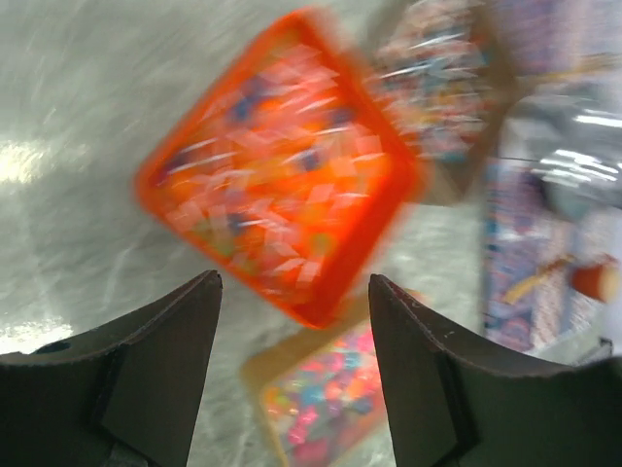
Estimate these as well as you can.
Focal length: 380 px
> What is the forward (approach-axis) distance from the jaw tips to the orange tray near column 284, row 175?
6.7 in
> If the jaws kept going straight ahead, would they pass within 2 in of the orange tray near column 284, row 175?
no
